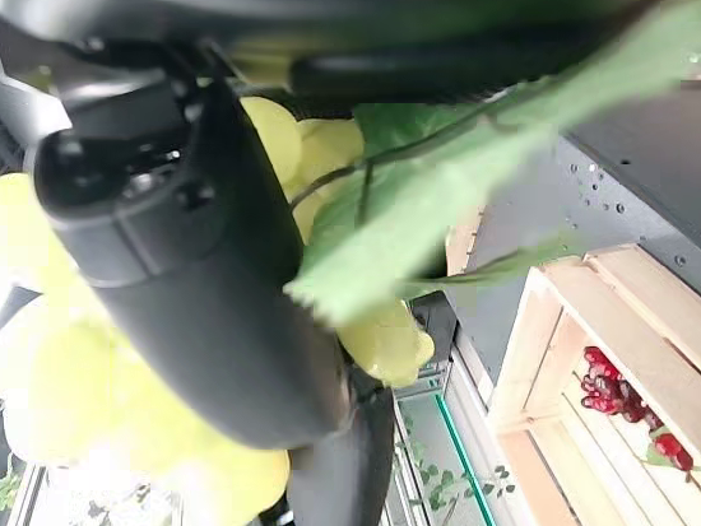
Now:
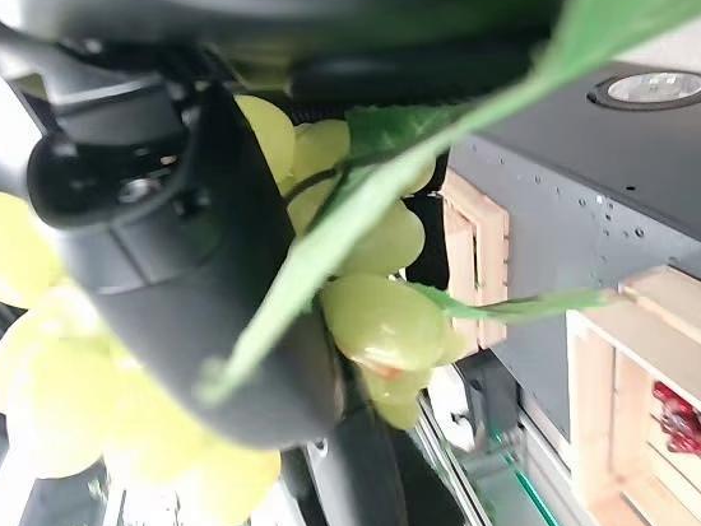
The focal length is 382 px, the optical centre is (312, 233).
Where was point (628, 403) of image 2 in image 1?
[558, 358]
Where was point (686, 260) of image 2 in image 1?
[656, 243]
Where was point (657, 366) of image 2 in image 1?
[599, 333]
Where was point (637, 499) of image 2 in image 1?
[540, 438]
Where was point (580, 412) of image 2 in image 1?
[514, 359]
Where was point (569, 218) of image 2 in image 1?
[556, 181]
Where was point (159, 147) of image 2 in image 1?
on the gripper
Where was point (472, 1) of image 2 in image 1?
on the gripper
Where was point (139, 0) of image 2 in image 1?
on the gripper
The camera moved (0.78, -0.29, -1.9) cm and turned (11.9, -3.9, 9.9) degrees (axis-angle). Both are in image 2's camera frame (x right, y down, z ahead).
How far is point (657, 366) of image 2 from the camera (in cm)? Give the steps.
Same point in image 1: (599, 333)
Lens distortion: small
Corrected for the turn = (599, 333) rotated by (-11.9, 3.9, -9.9) degrees = (686, 370)
Parallax in x = 686 - 657 = 29 px
Pixels from centre = 686 - 312 = 374 px
Depth = (focal length · move right - pixels from centre · move ahead) / parallax = (382 · 0.78 - 374 · (-1.9)) / 29 = (297.96 - (-710.6)) / 29 = 1008.56 / 29 = 34.8 cm
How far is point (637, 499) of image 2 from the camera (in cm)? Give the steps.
Same point in image 1: (540, 438)
Lens distortion: too large to triangulate
Depth by eye ≈ 57.9 cm
